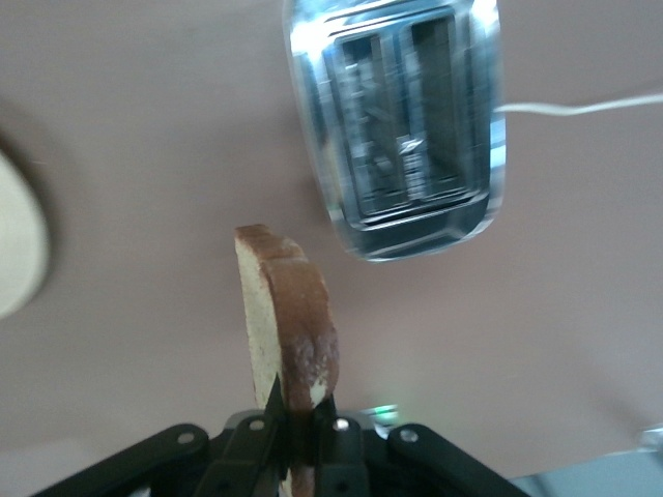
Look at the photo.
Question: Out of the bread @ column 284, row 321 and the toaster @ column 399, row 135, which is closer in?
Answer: The bread.

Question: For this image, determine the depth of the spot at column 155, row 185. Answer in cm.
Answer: Roughly 50.2cm.

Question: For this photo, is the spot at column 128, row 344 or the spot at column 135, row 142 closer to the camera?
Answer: The spot at column 135, row 142.

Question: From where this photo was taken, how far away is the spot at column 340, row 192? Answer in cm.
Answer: Roughly 34.2cm.

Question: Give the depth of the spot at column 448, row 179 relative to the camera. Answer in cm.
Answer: Roughly 37.6cm.

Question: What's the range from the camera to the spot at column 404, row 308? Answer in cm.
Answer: Roughly 62.3cm.

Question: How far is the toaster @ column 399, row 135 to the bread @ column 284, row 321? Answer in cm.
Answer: Roughly 23.6cm.

